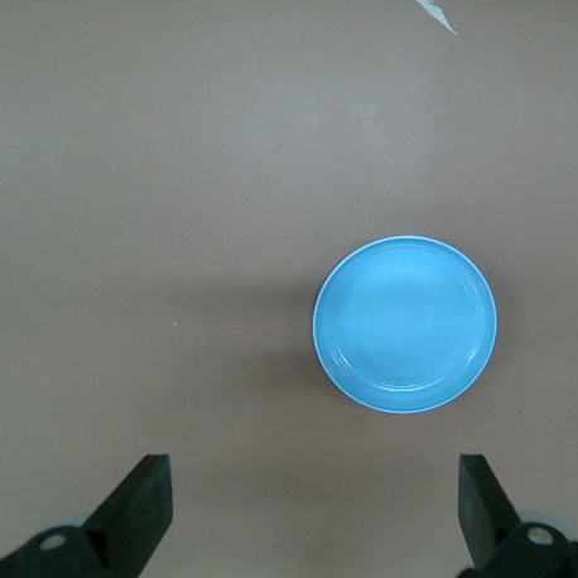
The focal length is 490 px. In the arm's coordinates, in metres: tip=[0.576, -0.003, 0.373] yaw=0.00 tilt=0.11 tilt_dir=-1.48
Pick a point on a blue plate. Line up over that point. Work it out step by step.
Blue plate: at (406, 316)
Going straight down, the gripper lands at: (333, 272)
Error right in the picture ≈ 0.079 m
Error up in the picture ≈ -0.053 m
Picture right, in the arm's axes = (cos(yaw), sin(yaw)) = (cos(0.00), sin(0.00)) = (1.000, 0.000)
Picture up, in the arm's axes = (-sin(yaw), cos(yaw)) = (0.000, 1.000)
Move = error right · picture right + error up · picture up = 0.079 · (1.000, 0.000) + (-0.053) · (0.000, 1.000) = (0.079, -0.053) m
Goal = tip + move = (0.576, -0.003) + (0.079, -0.053) = (0.655, -0.056) m
Distance to move = √(0.079² + (-0.053)²) = 0.095 m
Lined up already (within 0.02 m)? 0.095 ≥ 0.02, so no
